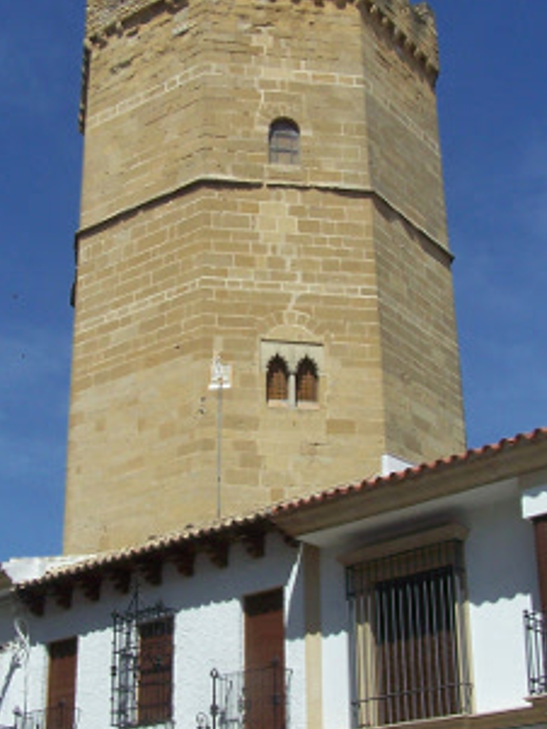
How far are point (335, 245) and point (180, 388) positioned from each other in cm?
407

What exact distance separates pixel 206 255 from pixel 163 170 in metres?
2.48

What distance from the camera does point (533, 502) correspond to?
14227 millimetres

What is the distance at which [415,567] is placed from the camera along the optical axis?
15.6m

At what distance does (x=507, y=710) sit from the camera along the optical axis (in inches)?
556

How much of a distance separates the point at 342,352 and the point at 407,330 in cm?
198

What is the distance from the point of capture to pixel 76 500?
24387mm

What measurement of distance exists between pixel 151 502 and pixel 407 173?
354 inches

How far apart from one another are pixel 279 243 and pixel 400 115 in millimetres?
4829

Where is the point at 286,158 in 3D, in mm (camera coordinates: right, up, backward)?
(252, 3966, -25613)

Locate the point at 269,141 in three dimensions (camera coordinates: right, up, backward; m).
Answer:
(-0.07, 4.29, -25.62)

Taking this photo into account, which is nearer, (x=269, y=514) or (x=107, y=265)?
(x=269, y=514)

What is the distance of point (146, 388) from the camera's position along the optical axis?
24.2 metres

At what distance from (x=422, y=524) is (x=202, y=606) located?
3846mm

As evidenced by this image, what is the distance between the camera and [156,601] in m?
18.7

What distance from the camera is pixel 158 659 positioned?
18.3 metres

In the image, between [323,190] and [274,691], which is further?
[323,190]

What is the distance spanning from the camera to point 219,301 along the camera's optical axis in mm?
23994

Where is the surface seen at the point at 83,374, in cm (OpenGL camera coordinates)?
(-366, -18, -2540)

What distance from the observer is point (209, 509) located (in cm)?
2225

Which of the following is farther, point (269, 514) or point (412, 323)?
point (412, 323)
